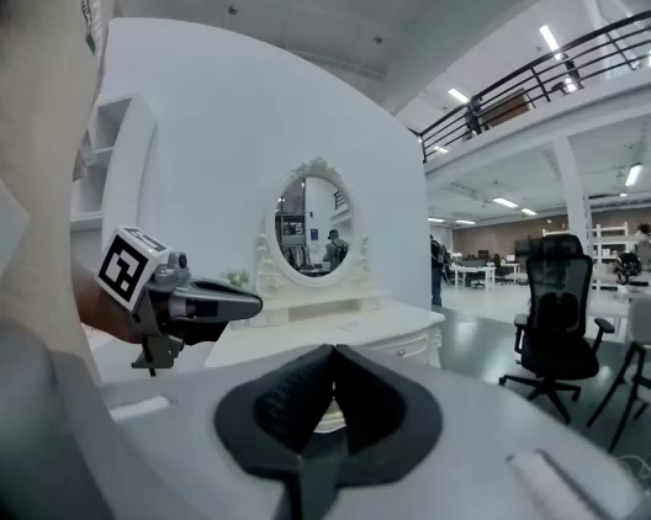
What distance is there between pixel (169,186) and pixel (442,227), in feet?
As the crow flies, pixel (169,186) to pixel (442,227) is 20.9 ft.
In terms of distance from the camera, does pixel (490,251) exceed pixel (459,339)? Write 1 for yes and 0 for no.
1
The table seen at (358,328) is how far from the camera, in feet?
From the lens, the table seen at (358,328) is about 2.5 ft away.
